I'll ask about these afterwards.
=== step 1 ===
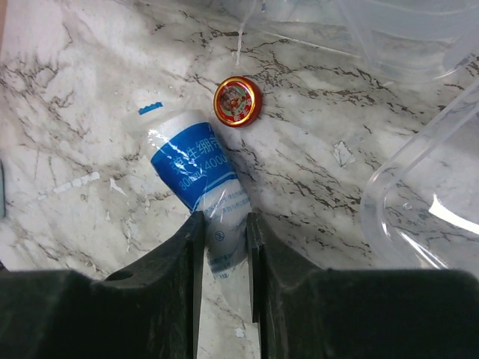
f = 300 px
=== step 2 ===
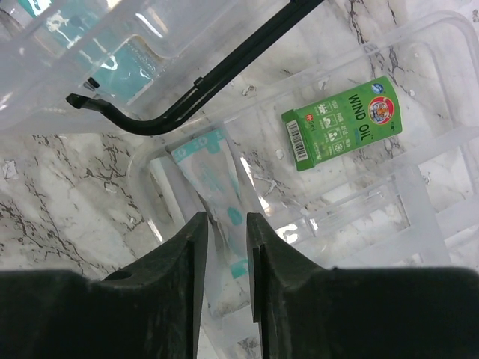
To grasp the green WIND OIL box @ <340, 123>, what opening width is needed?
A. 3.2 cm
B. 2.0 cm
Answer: A
